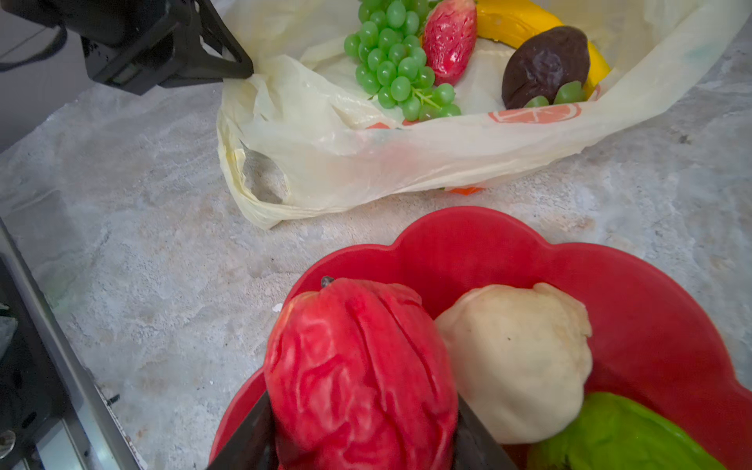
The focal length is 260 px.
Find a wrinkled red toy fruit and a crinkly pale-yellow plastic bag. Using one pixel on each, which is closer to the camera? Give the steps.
Wrinkled red toy fruit: pixel (358, 373), depth ≈ 6.9 cm
Crinkly pale-yellow plastic bag: pixel (299, 114), depth ≈ 18.7 cm
Comparison: 6.9 < 18.7
Closer to the camera: wrinkled red toy fruit
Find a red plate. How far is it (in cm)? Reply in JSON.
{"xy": [662, 361], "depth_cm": 13.0}
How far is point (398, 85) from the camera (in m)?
0.238
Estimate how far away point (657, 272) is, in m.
0.133
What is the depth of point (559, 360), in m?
0.112
